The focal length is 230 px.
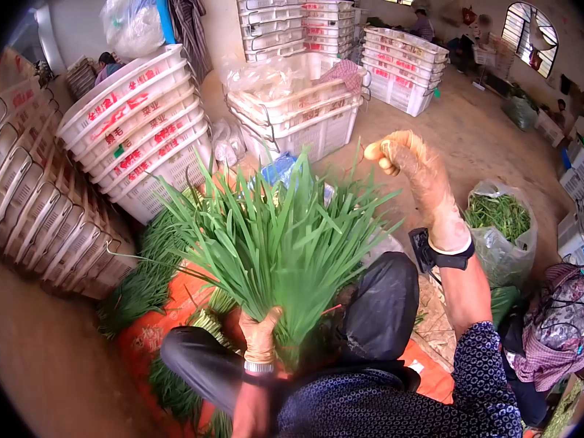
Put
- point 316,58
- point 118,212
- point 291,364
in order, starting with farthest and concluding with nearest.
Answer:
point 316,58 > point 118,212 > point 291,364

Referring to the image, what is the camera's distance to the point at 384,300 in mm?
474

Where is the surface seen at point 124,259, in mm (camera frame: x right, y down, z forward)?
(-800, 192, 835)

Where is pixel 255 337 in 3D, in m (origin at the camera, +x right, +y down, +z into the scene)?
(-0.072, 0.227, 0.386)

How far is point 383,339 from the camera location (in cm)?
44.4

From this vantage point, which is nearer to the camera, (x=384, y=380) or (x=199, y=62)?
(x=384, y=380)

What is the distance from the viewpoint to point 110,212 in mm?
806

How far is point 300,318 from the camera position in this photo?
1.374 ft

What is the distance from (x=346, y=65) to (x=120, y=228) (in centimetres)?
143.3

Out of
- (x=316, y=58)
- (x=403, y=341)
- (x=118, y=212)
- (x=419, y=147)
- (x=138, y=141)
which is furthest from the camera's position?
(x=316, y=58)

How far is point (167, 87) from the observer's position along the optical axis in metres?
0.723

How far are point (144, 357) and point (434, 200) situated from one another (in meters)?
1.216

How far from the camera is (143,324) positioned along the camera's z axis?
79.7cm

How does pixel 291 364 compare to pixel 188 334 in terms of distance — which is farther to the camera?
pixel 291 364

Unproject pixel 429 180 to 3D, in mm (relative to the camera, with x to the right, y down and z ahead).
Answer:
(148, -42, 208)

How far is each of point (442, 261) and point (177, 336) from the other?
55.8 centimetres

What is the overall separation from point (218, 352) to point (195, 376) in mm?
93

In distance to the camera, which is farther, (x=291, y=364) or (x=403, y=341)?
(x=291, y=364)

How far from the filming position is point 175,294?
0.901 meters

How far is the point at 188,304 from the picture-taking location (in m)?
0.866

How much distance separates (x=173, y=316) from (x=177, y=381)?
30.3cm

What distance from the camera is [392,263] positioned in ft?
1.664

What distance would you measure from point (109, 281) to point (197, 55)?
1.209m
